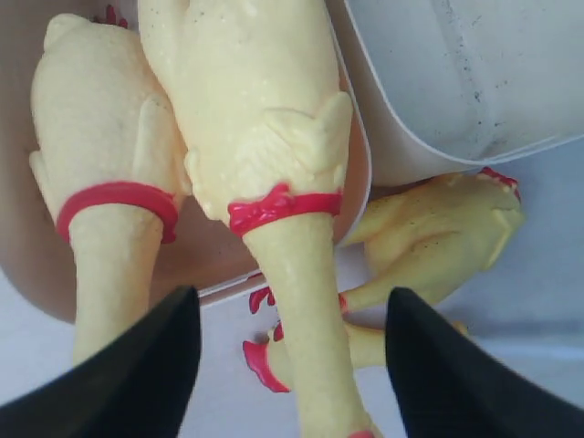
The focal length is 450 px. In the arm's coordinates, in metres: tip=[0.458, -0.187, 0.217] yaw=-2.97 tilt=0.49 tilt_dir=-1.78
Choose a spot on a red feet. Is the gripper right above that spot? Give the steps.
Red feet: pixel (254, 351)
Where the gripper would land: (255, 283)
Error right in the image ≈ 0.015 m
Error up in the image ≈ -0.060 m
Image right, in the arm's axes = (cos(yaw), sin(yaw)) = (cos(-2.97), sin(-2.97)) = (-0.985, -0.171)
Image up, in the arm's axes = (-sin(yaw), cos(yaw)) = (0.171, -0.985)
Move = error right * image right + error up * image up = 0.015 * (-0.985, -0.171) + (-0.060) * (0.171, -0.985) = (-0.025, 0.057) m
Goal = tip + move = (0.458, -0.187) + (-0.025, 0.057) = (0.433, -0.130) m
Distance to move = sqrt((-0.025)^2 + 0.057^2) = 0.062 m
Lined up (within 0.02 m)? 0.062 >= 0.02, so no
